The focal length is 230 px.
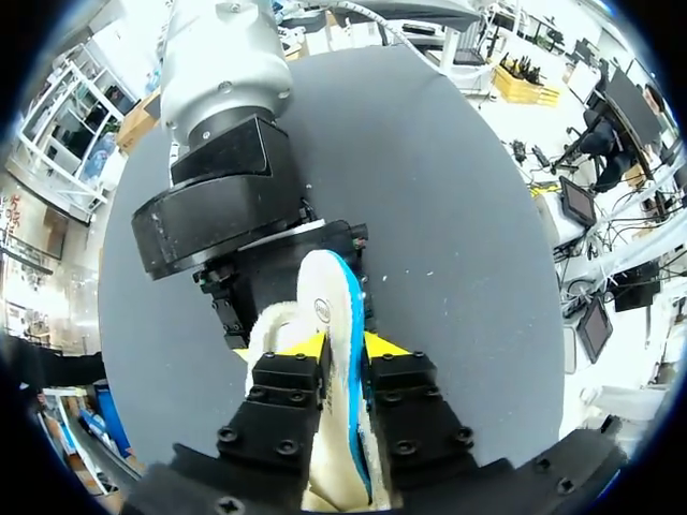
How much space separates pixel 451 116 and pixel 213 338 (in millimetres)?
375

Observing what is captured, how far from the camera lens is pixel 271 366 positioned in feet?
0.265

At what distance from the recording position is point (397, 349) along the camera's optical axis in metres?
0.099

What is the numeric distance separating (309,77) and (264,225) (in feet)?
1.086

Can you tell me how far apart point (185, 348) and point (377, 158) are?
290 mm

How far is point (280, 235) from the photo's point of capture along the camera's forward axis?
0.122 m

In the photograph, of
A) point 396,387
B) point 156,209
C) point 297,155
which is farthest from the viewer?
point 297,155

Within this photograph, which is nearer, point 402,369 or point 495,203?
point 402,369

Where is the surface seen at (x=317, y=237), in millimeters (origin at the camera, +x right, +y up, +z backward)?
(-15, 7, -120)

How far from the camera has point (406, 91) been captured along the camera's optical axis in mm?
249

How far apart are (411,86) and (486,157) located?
0.498ft

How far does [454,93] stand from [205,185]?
0.346 metres

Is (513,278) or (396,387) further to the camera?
(513,278)

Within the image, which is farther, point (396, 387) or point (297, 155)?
point (297, 155)

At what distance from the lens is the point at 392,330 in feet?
0.568

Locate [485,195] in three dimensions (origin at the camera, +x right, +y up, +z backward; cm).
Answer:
(14.4, 5.8, -19.7)

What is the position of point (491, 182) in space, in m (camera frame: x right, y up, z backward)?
(0.157, 0.074, -0.201)

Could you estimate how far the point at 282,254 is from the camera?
126mm

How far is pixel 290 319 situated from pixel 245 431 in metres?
0.099

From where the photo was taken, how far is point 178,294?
0.658 ft

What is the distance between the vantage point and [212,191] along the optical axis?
0.208ft

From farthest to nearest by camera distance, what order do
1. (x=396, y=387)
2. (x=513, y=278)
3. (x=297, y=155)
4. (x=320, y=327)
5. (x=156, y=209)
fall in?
(x=297, y=155) → (x=513, y=278) → (x=320, y=327) → (x=396, y=387) → (x=156, y=209)

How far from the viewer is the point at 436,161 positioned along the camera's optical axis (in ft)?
0.698
